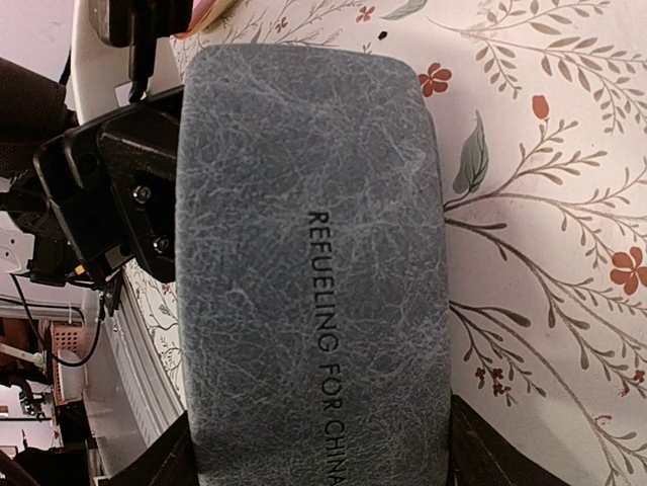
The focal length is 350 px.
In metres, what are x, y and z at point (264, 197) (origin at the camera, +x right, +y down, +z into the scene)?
(-0.013, -0.009, 0.075)

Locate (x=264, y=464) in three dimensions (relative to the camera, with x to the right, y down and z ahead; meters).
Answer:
(-0.014, 0.052, 0.069)

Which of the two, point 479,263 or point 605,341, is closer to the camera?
point 605,341

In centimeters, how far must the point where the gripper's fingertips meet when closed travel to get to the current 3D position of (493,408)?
5.6

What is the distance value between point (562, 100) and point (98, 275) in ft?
0.61

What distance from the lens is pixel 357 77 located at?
0.273ft

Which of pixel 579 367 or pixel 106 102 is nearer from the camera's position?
pixel 579 367

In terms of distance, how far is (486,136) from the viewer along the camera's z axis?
0.11 m

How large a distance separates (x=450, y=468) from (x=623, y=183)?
0.10m

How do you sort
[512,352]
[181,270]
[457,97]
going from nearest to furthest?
[181,270] → [512,352] → [457,97]

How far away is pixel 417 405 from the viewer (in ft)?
0.25

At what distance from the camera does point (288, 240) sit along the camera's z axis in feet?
0.24

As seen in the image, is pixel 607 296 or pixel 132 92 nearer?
pixel 607 296

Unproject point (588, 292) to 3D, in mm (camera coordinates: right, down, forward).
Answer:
(80, 16, 83)

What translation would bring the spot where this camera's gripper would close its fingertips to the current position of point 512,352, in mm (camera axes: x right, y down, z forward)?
(60, -16, 4)

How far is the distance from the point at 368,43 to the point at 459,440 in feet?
0.57

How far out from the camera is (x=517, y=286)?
0.10m

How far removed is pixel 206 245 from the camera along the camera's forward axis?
0.234 feet

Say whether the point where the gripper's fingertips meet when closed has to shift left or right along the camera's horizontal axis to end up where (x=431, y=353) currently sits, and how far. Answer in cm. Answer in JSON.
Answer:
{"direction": "right", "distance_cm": 2.4}

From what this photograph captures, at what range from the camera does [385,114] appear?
0.08m

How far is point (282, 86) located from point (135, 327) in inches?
14.35

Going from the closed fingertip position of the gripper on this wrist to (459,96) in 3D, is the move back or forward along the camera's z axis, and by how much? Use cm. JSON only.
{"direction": "forward", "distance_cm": 2.7}

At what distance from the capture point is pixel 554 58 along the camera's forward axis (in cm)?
9.4

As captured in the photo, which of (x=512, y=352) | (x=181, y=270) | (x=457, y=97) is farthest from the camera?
(x=457, y=97)

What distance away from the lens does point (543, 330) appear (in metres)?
0.09

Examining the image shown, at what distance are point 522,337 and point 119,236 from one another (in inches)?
6.07

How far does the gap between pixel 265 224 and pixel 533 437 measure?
10.7 centimetres
